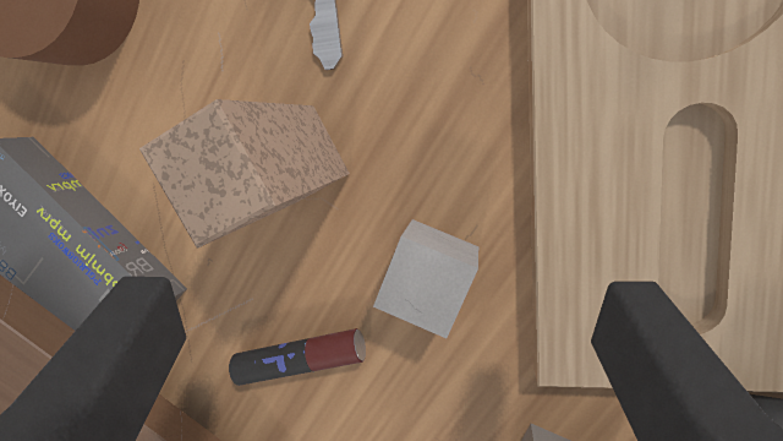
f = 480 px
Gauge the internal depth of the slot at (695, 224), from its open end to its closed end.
~0.6cm
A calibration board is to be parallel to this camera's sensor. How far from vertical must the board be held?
~74 deg
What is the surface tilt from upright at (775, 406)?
~0 deg
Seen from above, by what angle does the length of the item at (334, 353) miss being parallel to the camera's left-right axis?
~16 deg
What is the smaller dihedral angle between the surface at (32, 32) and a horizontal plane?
~0 deg
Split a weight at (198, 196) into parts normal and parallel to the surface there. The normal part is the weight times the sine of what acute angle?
~90 deg
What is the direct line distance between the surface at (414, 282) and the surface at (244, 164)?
~5.6cm
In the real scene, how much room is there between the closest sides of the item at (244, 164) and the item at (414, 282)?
~2.3cm
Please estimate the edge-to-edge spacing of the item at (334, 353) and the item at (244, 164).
~4.2cm
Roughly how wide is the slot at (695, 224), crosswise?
~1.7cm
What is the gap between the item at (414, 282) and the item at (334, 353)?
~1.8cm
